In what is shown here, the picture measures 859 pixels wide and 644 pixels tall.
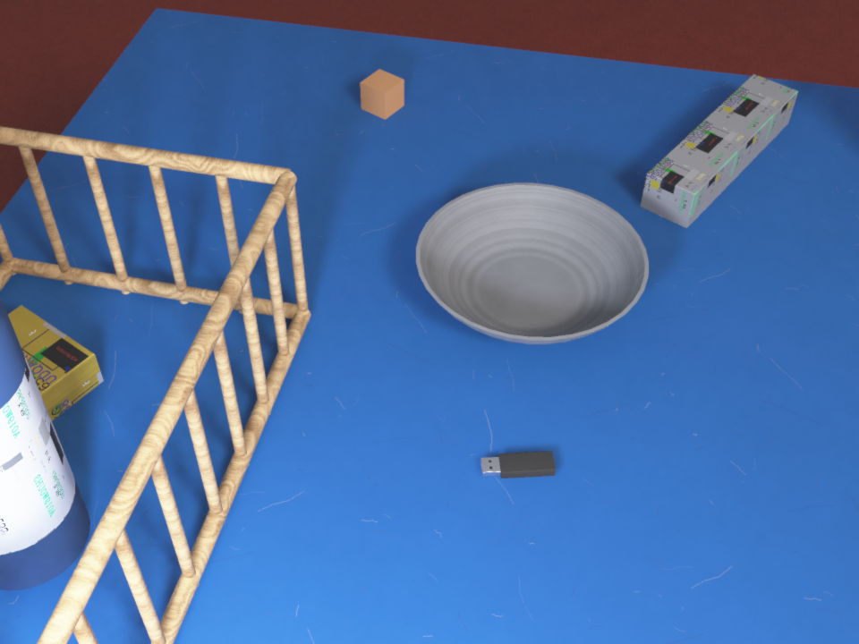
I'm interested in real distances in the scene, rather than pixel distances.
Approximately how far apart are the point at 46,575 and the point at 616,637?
34.1 centimetres

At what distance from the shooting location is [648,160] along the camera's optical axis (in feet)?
3.009

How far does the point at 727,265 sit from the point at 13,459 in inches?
21.59

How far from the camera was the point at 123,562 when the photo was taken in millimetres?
512

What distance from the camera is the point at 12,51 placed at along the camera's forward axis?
7.027 feet

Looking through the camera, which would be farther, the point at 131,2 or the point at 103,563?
the point at 131,2

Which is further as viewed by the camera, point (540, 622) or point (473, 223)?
point (473, 223)

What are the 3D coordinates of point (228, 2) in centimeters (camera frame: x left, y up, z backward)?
(44.7, 71.1, -229.1)

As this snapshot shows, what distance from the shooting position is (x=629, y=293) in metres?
0.758

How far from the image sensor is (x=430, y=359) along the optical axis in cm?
75.0

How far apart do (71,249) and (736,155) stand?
1.821ft

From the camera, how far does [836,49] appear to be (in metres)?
2.179

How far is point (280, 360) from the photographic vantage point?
0.729 metres

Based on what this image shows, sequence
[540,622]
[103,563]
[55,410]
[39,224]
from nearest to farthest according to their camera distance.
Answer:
1. [103,563]
2. [540,622]
3. [55,410]
4. [39,224]

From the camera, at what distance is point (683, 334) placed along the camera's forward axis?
2.523 ft

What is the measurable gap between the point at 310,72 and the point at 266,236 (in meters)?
0.423

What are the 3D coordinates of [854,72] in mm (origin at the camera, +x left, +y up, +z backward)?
(-872, 512, -2117)
